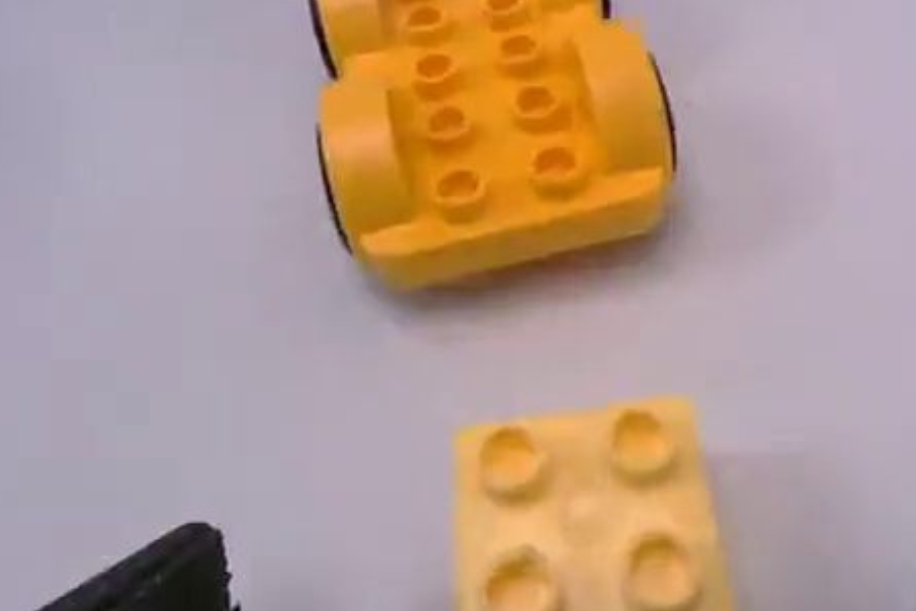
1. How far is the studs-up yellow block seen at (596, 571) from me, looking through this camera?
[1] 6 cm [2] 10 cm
[2]
